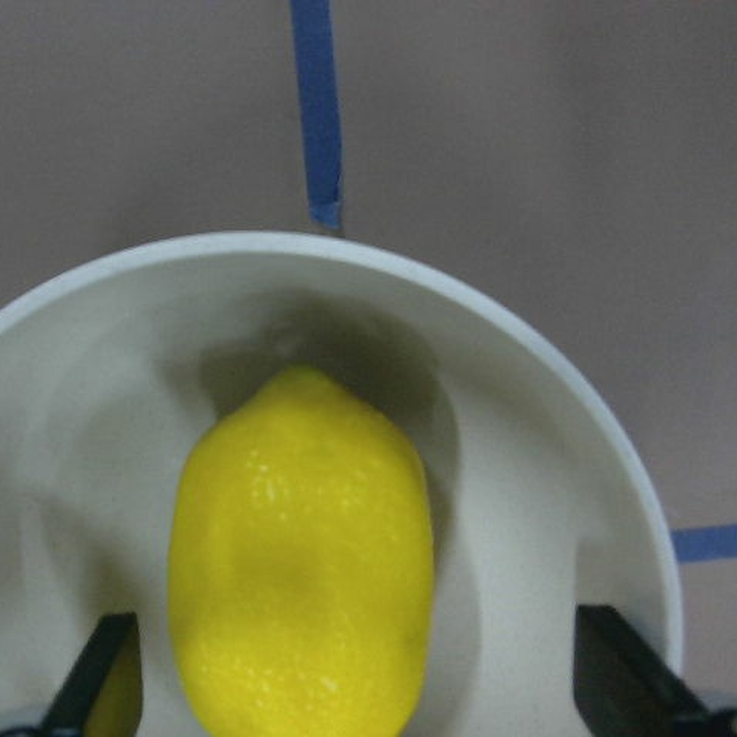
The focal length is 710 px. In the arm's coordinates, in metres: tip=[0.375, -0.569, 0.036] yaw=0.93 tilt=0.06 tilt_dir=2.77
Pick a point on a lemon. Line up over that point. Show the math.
Lemon: pixel (301, 582)
Spot straight below the gripper: (352, 625)
Gap right in the image ≈ -0.010 m
Gap up in the image ≈ 0.018 m
Image right, in the arm's axes = (cos(yaw), sin(yaw)) = (cos(0.93), sin(0.93)) = (0.598, 0.802)
Image up, in the arm's axes = (-sin(yaw), cos(yaw)) = (-0.802, 0.598)
Move = gap right × image right + gap up × image up = -0.010 × (0.598, 0.802) + 0.018 × (-0.802, 0.598) = (-0.020, 0.003) m
Goal = tip + move = (0.375, -0.569) + (-0.020, 0.003) = (0.355, -0.566) m
Length of the move = √((-0.020)² + 0.003²) = 0.02022 m
Lined up already (within 0.02 m)? 0.02022 ≥ 0.02, so no
